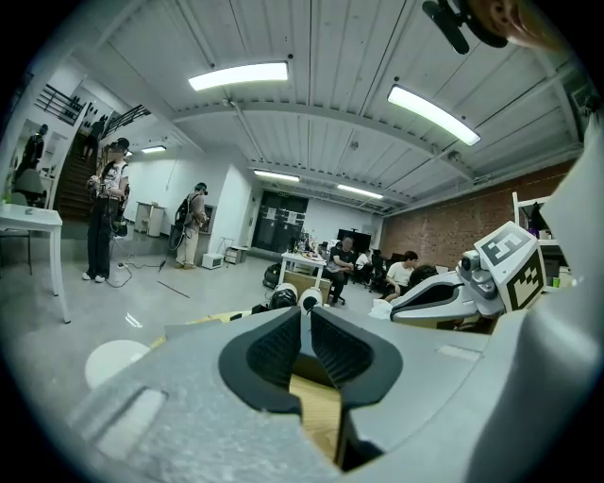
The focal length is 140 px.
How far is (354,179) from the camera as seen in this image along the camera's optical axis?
3638 mm

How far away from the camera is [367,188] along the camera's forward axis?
3.620 metres

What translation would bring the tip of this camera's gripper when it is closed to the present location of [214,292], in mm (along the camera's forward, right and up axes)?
(1672, -1292, -750)

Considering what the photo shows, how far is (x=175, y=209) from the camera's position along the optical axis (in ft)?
9.269

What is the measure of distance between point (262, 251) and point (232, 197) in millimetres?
1931

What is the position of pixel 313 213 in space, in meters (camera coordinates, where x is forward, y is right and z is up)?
(4.457, 0.307, 0.747)

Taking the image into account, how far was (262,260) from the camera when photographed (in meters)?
4.584

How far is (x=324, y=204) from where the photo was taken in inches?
175.89

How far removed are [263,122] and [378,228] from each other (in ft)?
14.278

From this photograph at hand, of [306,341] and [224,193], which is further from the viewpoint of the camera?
[224,193]

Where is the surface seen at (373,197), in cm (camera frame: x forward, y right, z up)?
(404.3, 211.6, 121.5)

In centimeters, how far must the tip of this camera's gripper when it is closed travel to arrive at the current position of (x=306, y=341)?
23.5

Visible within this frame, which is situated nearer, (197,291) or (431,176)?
(197,291)

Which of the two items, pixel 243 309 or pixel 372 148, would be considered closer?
pixel 243 309

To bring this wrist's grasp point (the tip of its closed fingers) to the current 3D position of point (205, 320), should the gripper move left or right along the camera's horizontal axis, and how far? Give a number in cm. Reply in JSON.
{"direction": "left", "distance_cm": 28.6}

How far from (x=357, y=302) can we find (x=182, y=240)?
3579 mm

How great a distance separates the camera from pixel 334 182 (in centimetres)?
361.5

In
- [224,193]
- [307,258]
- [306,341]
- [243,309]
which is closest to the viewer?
[306,341]

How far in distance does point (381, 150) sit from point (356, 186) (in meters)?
1.407

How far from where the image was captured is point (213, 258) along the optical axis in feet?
8.555

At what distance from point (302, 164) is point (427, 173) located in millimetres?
2933

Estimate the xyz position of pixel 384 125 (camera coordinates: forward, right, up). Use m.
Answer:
(1.584, 1.158, 1.607)

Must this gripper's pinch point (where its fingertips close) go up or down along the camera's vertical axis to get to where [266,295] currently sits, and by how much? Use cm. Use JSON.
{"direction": "down", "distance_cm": 89.9}

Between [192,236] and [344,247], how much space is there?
9.272ft

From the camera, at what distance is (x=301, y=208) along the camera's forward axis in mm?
4491

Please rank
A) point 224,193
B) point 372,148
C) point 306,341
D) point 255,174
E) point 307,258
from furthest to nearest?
point 255,174
point 224,193
point 372,148
point 307,258
point 306,341

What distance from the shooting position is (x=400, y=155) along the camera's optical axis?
215.7 cm
